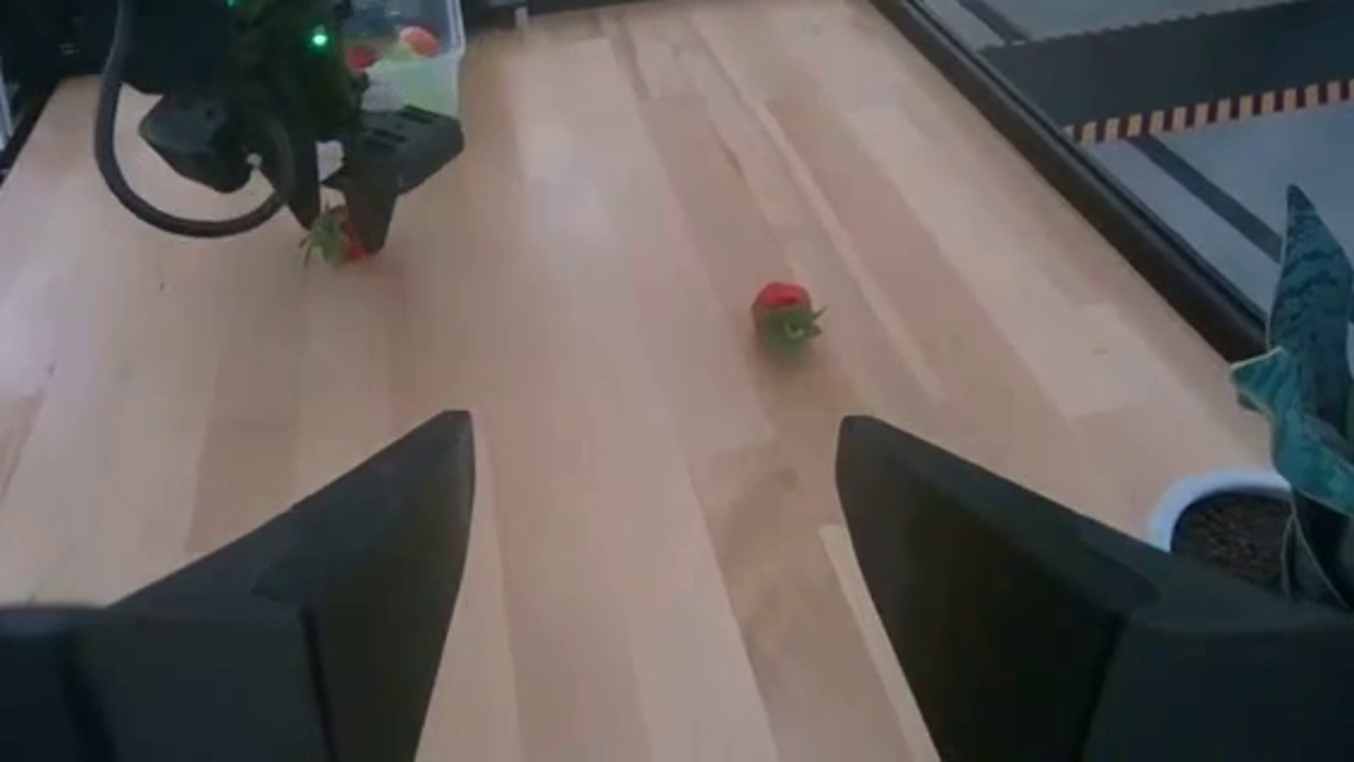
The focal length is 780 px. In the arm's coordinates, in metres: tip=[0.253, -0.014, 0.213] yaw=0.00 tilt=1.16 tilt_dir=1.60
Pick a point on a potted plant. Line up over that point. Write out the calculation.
Potted plant: at (1293, 383)
Going straight down, the gripper lands: below the picture
Offset right in the picture ≈ 0.118 m
Offset up in the picture ≈ 0.031 m
Picture right, in the arm's axes = (cos(yaw), sin(yaw)) = (cos(0.00), sin(0.00)) = (1.000, 0.000)
Picture up, in the arm's axes = (-sin(yaw), cos(yaw)) = (0.000, 1.000)
Move = offset right · picture right + offset up · picture up = 0.118 · (1.000, 0.000) + 0.031 · (0.000, 1.000) = (0.118, 0.031) m
Goal = tip + move = (0.253, -0.014) + (0.118, 0.031) = (0.371, 0.017) m
Length of the move = √(0.118² + 0.031²) = 0.122 m
Already lined up (within 0.02 m)? 0.122 ≥ 0.02, so no
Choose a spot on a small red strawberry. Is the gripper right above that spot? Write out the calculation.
Small red strawberry: at (782, 311)
Going straight down, the gripper lands: below the picture
Offset right in the picture ≈ 0.076 m
Offset up in the picture ≈ 0.237 m
Picture right, in the arm's axes = (cos(yaw), sin(yaw)) = (cos(0.00), sin(0.00)) = (1.000, 0.000)
Picture up, in the arm's axes = (-sin(yaw), cos(yaw)) = (0.000, 1.000)
Move = offset right · picture right + offset up · picture up = 0.076 · (1.000, 0.000) + 0.237 · (0.000, 1.000) = (0.076, 0.237) m
Goal = tip + move = (0.253, -0.014) + (0.076, 0.237) = (0.329, 0.223) m
Length of the move = √(0.076² + 0.237²) = 0.249 m
Lined up (within 0.02 m)? 0.249 ≥ 0.02, so no
